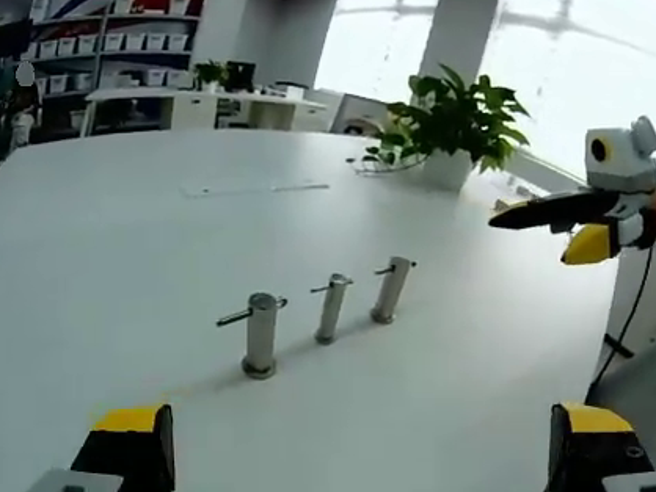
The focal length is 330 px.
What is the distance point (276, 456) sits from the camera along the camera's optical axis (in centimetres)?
17.6

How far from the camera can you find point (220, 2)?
3995 millimetres

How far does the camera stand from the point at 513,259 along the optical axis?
548 millimetres

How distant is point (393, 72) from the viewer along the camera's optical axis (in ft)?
10.305

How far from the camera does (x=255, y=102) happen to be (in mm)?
3736

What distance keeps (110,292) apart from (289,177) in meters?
0.469

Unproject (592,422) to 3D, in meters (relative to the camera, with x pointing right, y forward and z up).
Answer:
(0.082, 0.068, -0.055)

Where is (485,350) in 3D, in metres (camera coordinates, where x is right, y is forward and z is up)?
(0.163, 0.305, -0.108)

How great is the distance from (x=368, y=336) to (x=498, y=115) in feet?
2.612

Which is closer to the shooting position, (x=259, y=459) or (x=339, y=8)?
(x=259, y=459)

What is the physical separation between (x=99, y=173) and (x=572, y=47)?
9.396 ft

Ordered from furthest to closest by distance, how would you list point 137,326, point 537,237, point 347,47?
point 347,47 → point 537,237 → point 137,326

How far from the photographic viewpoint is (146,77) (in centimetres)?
387.7

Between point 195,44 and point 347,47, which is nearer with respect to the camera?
point 347,47

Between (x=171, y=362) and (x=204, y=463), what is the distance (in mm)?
87

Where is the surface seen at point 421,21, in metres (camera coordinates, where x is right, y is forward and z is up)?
(0.895, 2.745, 2.336)

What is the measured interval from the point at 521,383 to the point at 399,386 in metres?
0.134

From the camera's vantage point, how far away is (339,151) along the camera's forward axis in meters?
1.062

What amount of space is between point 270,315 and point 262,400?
6.4 centimetres

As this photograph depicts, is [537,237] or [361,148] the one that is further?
[361,148]

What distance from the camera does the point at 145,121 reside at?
348.6cm

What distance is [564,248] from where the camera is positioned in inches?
28.32

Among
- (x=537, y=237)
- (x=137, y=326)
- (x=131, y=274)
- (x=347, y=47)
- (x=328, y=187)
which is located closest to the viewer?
(x=137, y=326)
